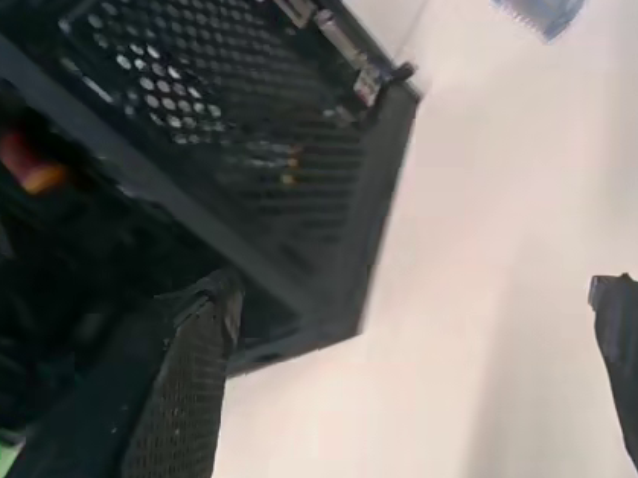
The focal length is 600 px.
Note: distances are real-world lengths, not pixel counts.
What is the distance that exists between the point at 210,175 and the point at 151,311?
161mm

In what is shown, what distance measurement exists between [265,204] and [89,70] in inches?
3.35

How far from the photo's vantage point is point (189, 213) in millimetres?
235

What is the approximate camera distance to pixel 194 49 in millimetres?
264

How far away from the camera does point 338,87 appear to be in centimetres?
33.4

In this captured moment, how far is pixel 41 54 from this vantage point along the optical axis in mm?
208

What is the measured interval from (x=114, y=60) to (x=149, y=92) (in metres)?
0.017

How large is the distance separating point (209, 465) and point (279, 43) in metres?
0.258

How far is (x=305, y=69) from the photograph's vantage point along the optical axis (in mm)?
318

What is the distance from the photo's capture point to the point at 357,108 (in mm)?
339

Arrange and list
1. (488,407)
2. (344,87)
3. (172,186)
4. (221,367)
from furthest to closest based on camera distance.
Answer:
(344,87), (172,186), (488,407), (221,367)

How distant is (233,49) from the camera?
0.928 feet

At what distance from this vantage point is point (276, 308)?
276mm

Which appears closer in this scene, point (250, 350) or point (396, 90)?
point (250, 350)

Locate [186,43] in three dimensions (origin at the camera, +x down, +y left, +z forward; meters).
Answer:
(-0.084, 0.056, 0.263)

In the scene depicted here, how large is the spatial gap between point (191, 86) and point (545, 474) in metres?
0.198

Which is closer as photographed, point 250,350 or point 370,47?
point 250,350

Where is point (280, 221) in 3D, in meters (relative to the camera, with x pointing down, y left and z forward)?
(-0.008, 0.016, 0.265)

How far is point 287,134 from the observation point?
0.949ft

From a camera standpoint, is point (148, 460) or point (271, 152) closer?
point (148, 460)

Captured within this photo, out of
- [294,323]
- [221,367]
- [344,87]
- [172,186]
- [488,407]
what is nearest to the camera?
[221,367]

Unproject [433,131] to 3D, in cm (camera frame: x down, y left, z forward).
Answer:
(-6.2, -6.6, 34.1)
